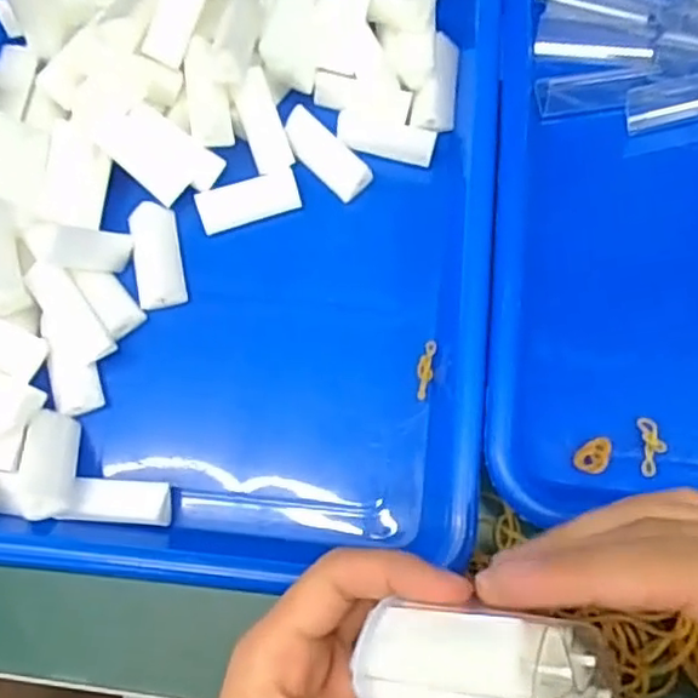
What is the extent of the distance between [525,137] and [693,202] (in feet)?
0.278

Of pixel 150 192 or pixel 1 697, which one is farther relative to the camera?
pixel 1 697

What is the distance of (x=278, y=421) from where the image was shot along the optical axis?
1.081ft

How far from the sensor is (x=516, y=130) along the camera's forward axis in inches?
13.14

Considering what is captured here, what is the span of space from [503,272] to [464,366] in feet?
0.145

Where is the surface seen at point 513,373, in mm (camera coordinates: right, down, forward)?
(66, 10, 300)

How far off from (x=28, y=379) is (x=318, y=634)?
164 mm

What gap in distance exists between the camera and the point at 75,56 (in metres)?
0.330

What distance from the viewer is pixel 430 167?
0.351 meters

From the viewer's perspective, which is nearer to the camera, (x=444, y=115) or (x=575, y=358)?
(x=575, y=358)

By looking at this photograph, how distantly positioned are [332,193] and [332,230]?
0.69 inches

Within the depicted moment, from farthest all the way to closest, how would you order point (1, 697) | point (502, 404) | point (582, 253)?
1. point (1, 697)
2. point (582, 253)
3. point (502, 404)

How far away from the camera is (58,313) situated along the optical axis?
0.316m

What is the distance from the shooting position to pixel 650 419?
31.3cm

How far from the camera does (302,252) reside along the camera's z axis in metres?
0.345

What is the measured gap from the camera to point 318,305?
34.3 centimetres

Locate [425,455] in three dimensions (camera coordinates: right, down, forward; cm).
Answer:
(3.2, 4.5, 31.3)

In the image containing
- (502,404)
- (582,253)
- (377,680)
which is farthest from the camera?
(582,253)

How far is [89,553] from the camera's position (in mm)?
300

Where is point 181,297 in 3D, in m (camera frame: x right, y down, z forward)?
(-0.075, -0.023, 0.335)

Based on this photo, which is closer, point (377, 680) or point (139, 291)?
point (377, 680)

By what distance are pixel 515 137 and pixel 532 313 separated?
0.270 feet

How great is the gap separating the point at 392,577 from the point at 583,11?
0.288m
